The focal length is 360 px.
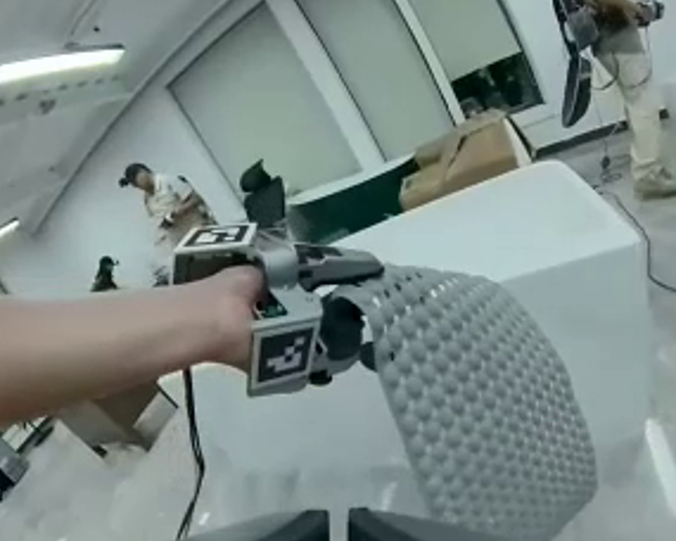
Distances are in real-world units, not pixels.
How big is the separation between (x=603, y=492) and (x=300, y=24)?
13.032 feet

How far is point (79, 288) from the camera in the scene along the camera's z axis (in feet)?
17.422

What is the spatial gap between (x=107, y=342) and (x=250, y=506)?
1.297 meters

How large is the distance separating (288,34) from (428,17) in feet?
4.229

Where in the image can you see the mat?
(494, 399)

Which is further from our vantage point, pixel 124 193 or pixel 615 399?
pixel 124 193

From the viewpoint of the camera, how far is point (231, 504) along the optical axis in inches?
47.72

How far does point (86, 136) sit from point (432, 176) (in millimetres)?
4290

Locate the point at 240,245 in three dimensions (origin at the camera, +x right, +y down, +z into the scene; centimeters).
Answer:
(-7.6, -2.1, 28.0)

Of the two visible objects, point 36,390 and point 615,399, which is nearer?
point 36,390

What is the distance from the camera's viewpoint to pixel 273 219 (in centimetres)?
242.1

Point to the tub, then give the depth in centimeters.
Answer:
[520,247], 71.7 centimeters

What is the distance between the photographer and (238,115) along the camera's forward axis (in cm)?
383.4

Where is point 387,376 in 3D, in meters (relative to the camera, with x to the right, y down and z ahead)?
(0.044, 0.092, 0.304)

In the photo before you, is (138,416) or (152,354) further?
(138,416)

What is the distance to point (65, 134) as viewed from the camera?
12.213 feet

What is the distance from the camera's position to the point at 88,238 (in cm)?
494.4

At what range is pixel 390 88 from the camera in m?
3.366

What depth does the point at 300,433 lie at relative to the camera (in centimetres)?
107.4
